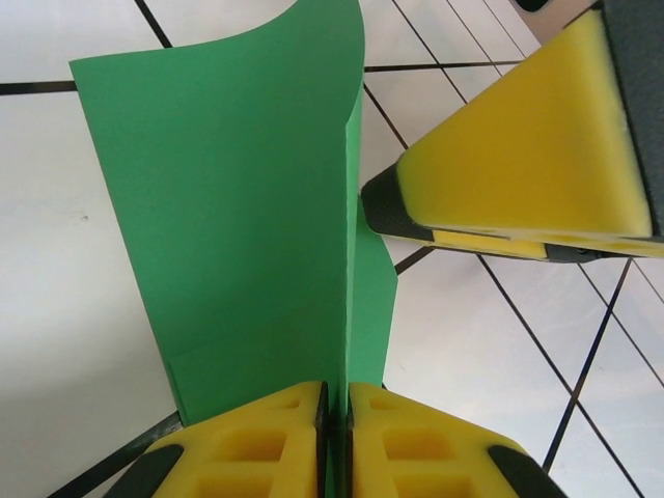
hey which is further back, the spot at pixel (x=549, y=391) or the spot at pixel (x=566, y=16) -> The spot at pixel (x=566, y=16).
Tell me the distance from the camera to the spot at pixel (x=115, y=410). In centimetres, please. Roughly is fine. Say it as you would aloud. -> Nine centimetres.
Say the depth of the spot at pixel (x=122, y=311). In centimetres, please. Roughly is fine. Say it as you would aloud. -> Ten centimetres.
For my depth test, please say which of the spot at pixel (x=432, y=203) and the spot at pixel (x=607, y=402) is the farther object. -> The spot at pixel (x=607, y=402).
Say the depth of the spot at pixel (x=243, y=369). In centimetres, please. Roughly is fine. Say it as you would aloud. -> Eleven centimetres.
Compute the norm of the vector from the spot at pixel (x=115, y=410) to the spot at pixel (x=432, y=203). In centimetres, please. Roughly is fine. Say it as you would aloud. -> Eight centimetres.
